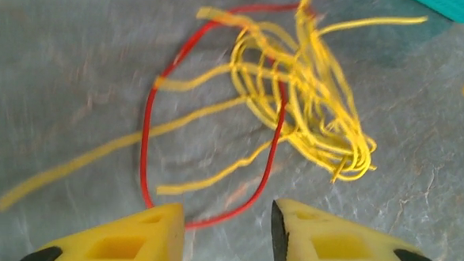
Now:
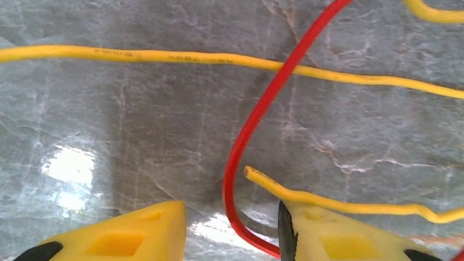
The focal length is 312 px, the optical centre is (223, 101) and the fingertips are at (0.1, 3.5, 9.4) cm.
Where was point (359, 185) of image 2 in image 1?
[213, 167]
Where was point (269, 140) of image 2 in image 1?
[157, 171]
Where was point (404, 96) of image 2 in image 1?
[206, 117]
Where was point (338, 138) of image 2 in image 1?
[189, 151]
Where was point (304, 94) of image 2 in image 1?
[161, 139]
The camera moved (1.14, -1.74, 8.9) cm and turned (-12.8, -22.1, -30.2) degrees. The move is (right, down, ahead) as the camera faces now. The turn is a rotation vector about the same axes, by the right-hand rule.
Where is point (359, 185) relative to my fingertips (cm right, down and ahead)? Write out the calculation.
Match in image 1: (213, 167)
Lens distortion: small
Corrected for the turn = (213, 167) rotated by (12.8, 22.1, 30.2) degrees = (316, 118)
Shift in y = 118 − 185 = -67 px
Pixels from centre = 118 − 101 = 17 px
Depth = (focal length × move down − pixels from centre × move ahead) / shift = (312 × (-1.74) − 17 × 8.9) / (-67) = (-542.88 − 151.3) / (-67) = -694.18 / (-67) = 10.4 cm
Right of the camera = (x − centre x) × depth / focal length = (359 − 223) × 10.4 / 312 = 4.5 cm
Down from the camera = (y − centre y) × depth / focal length = (185 − 101) × 10.4 / 312 = 2.8 cm
Offset = (right, down, depth) − fingertips = (4.5, 2.8, 10.4) − (0.1, 3.5, 9.4) = (4.4, -0.7, 1.0) cm
If I closed now, would that point be between the fingertips? maybe
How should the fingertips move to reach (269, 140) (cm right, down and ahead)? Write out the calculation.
Match in image 1: (157, 171)
Lens distortion: small
Corrected for the turn = (157, 171) rotated by (12.8, 22.1, 30.2) degrees = (266, 92)
Shift in y = 92 − 140 = -48 px
Pixels from centre = 92 − 101 = -9 px
Depth = (focal length × move down − pixels from centre × move ahead) / shift = (312 × (-1.74) − (-9) × 8.9) / (-48) = (-542.88 − (-80.1)) / (-48) = -462.78 / (-48) = 9.6 cm
Right of the camera = (x − centre x) × depth / focal length = (269 − 223) × 9.6 / 312 = 1.4 cm
Down from the camera = (y − centre y) × depth / focal length = (140 − 101) × 9.6 / 312 = 1.2 cm
Offset = (right, down, depth) − fingertips = (1.4, 1.2, 9.6) − (0.1, 3.5, 9.4) = (1.3, -2.3, 0.2) cm
If I closed now, would that point be between the fingertips? no
